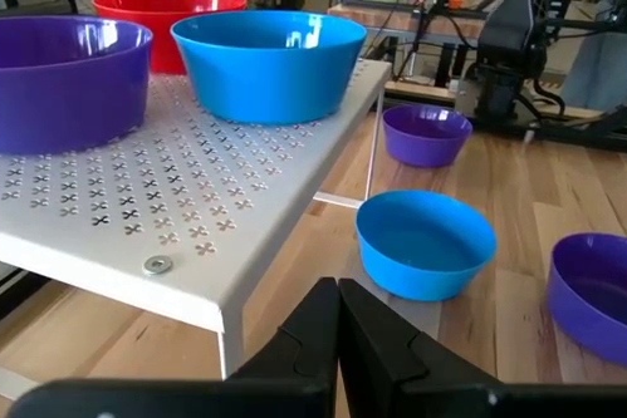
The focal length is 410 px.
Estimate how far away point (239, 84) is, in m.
0.227
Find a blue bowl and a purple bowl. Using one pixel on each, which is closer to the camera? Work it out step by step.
Blue bowl: pixel (426, 237), depth ≈ 40.8 cm
Purple bowl: pixel (426, 124), depth ≈ 59.4 cm
Comparison: 40.8 < 59.4
Closer: blue bowl
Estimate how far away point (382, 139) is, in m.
0.603
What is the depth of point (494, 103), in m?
0.630
